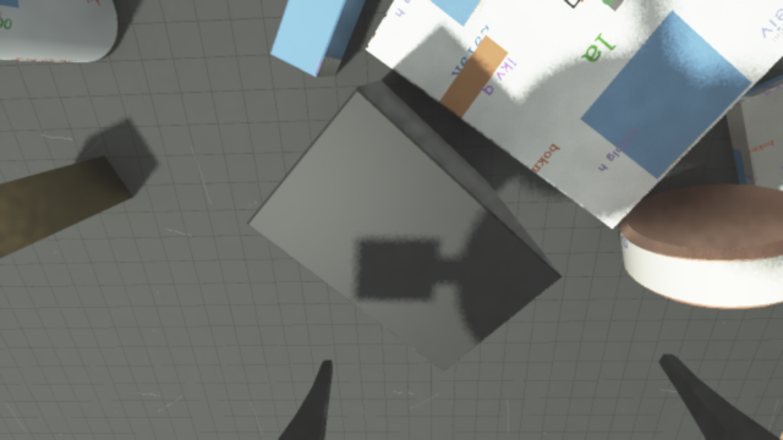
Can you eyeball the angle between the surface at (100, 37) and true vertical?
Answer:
Approximately 0°.
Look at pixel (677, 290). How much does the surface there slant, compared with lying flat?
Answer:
Approximately 53°.
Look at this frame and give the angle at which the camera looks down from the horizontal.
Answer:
Approximately 69°.
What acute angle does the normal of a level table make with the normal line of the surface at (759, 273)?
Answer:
Approximately 12°.
